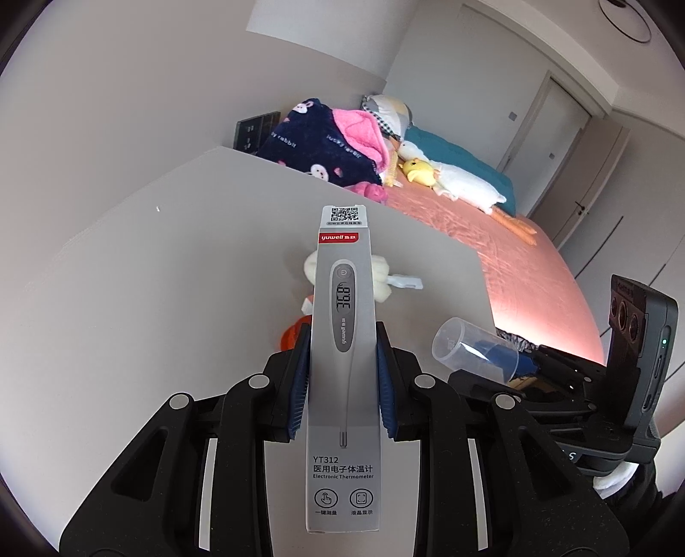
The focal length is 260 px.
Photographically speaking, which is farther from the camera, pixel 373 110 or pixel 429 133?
pixel 429 133

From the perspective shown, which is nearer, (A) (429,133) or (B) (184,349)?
(B) (184,349)

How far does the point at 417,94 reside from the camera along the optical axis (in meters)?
2.216

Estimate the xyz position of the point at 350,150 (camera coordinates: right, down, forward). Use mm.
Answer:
(13, -256, 510)

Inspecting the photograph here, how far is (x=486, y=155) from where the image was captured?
97.58 inches

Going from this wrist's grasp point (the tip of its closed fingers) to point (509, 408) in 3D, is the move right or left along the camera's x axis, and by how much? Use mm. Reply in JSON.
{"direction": "right", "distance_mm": 50}

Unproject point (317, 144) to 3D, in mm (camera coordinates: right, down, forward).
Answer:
(-55, -262, 493)

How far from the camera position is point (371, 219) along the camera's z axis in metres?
0.362

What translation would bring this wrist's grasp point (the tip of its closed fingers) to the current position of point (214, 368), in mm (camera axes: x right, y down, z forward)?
(-90, 31, 29)

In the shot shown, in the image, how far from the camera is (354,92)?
1.175 m

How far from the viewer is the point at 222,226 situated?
0.850ft

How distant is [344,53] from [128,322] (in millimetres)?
1036

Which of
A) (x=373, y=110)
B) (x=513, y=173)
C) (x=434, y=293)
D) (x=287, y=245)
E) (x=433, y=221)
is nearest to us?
(x=287, y=245)

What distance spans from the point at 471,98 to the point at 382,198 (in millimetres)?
2635

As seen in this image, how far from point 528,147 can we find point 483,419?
4.520 m

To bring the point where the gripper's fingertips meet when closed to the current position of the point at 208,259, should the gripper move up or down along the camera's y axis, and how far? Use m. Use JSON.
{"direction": "up", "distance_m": 0.048}

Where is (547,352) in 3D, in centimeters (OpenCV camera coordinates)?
(17.1, 6.6, 16.6)

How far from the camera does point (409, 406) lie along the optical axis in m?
0.070

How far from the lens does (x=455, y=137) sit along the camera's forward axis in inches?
95.63

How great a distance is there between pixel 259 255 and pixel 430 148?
171.6 cm

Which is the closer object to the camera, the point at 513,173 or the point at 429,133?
the point at 429,133

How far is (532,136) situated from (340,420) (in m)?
4.537

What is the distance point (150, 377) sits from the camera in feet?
0.441

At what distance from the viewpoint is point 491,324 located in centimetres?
29.2

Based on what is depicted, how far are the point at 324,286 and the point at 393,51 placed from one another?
2548mm

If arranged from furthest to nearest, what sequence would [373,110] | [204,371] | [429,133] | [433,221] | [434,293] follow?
[429,133] → [373,110] → [433,221] → [434,293] → [204,371]

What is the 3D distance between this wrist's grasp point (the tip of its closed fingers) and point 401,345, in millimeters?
116
